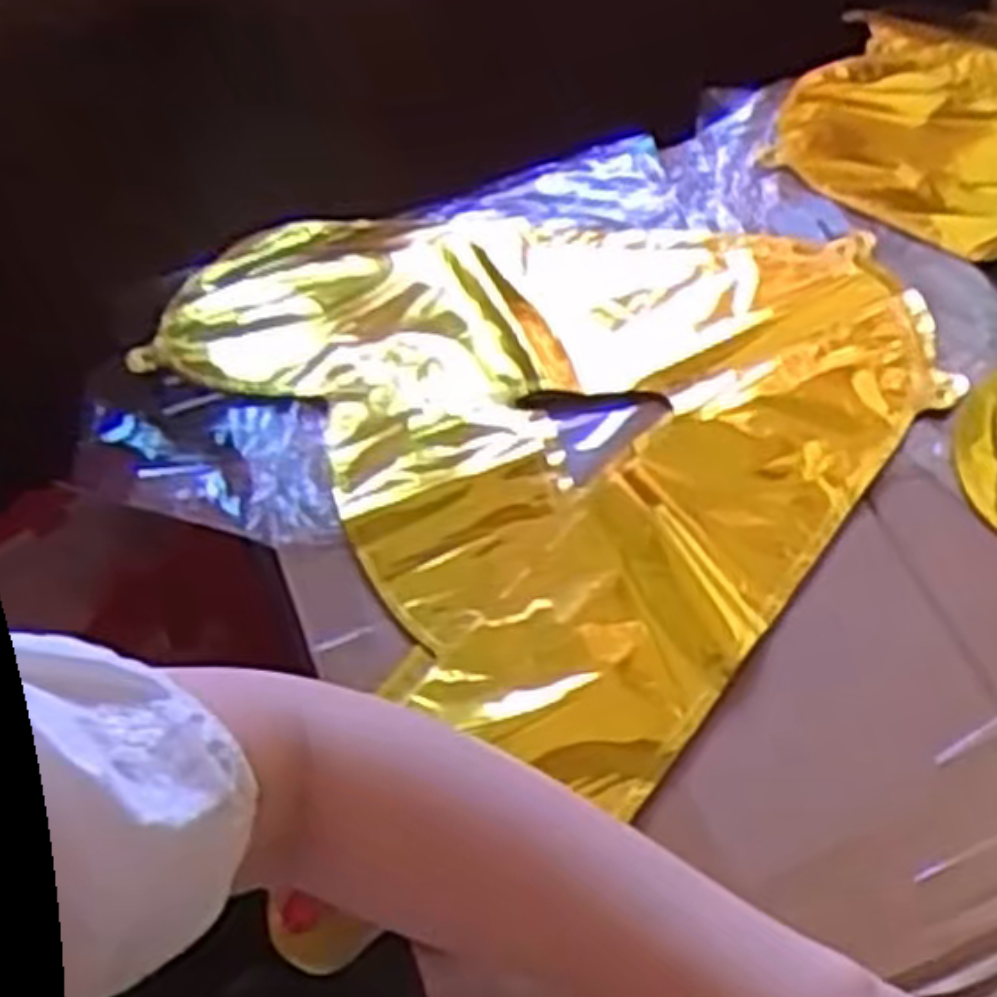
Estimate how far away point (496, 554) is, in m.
0.610
